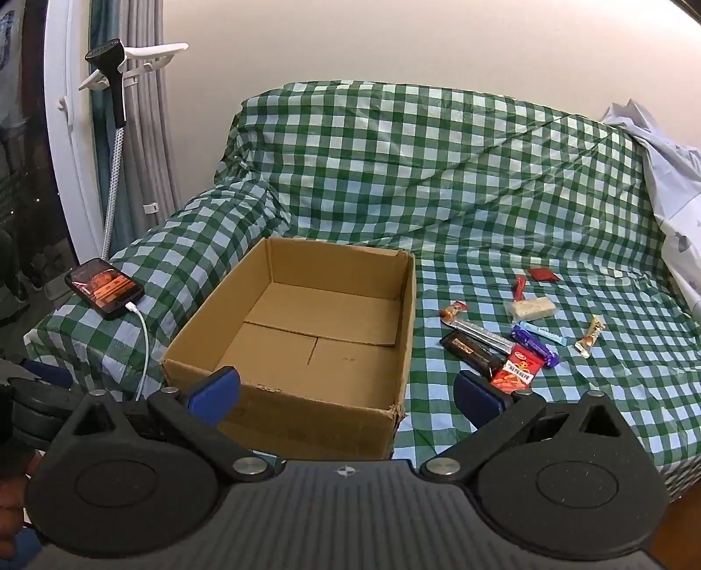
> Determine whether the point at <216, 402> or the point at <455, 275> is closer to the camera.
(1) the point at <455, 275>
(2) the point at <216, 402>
2
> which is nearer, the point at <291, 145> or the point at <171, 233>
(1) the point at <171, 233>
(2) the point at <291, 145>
1
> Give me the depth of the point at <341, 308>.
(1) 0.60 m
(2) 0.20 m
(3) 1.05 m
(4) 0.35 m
1
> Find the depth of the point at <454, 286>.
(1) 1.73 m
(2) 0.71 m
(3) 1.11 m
2
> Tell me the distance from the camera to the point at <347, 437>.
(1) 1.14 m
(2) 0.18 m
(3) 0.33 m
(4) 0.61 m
3
